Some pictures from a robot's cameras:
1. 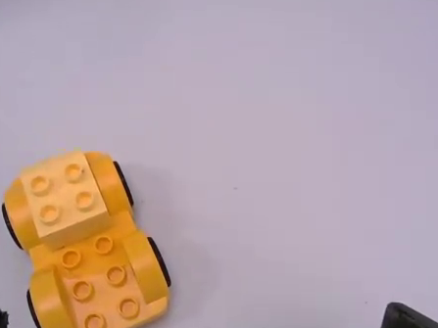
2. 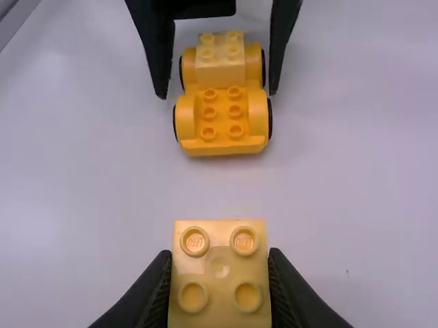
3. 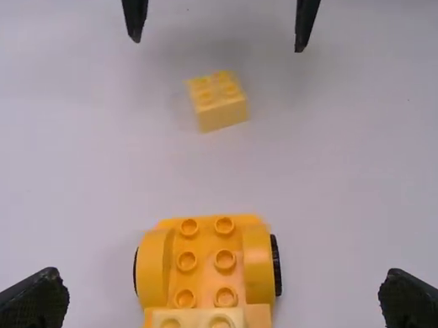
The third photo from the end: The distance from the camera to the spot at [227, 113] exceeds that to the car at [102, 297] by 87mm.
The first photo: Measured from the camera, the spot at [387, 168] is 241mm away.
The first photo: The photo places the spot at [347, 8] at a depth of 320mm.
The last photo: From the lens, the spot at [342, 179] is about 184mm away.
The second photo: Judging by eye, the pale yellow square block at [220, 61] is 169mm from the camera.
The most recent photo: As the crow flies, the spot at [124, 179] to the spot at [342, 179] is 129mm.
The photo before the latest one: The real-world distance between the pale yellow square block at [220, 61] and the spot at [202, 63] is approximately 12mm.
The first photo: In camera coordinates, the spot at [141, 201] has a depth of 214mm.
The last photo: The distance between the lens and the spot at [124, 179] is 202mm.
